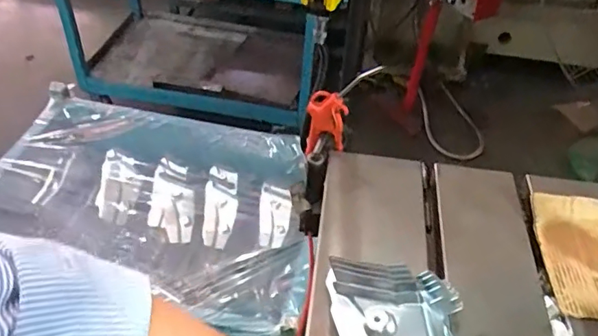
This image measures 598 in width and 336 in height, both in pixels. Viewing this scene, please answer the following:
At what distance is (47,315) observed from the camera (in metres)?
0.275

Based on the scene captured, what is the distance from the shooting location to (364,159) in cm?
81.6

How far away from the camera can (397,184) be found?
78.5 centimetres

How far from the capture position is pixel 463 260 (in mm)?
695

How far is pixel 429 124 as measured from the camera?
102.69 inches

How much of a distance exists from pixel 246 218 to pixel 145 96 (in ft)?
3.734

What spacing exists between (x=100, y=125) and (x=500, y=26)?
2.047 m

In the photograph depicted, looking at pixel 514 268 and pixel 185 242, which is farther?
pixel 185 242

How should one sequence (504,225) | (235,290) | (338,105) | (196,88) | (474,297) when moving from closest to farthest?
(474,297) → (504,225) → (338,105) → (235,290) → (196,88)

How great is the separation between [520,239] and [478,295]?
129 millimetres

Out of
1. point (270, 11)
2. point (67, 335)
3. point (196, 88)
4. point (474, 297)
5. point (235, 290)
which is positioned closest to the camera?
point (67, 335)

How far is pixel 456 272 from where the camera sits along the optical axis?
0.673 meters

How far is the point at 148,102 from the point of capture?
2443mm

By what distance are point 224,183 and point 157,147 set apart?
256 mm

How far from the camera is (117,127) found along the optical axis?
1.761 meters

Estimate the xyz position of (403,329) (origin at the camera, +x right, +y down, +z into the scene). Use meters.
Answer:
(0.115, 0.178, 0.558)

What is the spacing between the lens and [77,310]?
11.26 inches

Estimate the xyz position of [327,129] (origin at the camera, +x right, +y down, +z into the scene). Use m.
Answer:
(0.048, -0.062, 0.853)

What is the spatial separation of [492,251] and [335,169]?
0.860 feet

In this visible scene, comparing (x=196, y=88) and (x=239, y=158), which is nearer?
(x=239, y=158)

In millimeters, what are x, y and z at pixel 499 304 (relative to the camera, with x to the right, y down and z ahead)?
(255, 174, 638)

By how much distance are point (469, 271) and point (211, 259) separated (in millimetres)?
1000

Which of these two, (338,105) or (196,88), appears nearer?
(338,105)
